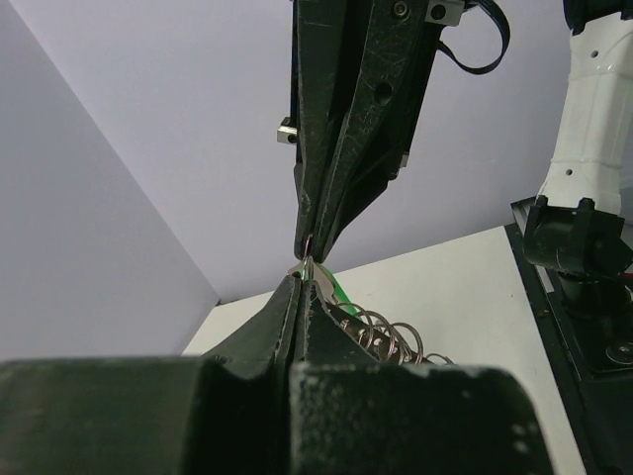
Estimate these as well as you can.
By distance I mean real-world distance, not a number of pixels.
The estimated distance from the spot at x=375, y=226 to the spot at x=576, y=124 is 45.8 cm.
The estimated distance from the spot at x=242, y=15 to the spot at x=429, y=177 is 44.3 cm.
The estimated distance from the spot at x=227, y=143 to the spot at x=410, y=62 is 68.3 cm.
The extra depth of the spot at x=216, y=20 over the spot at x=576, y=124 is 28.4 cm.
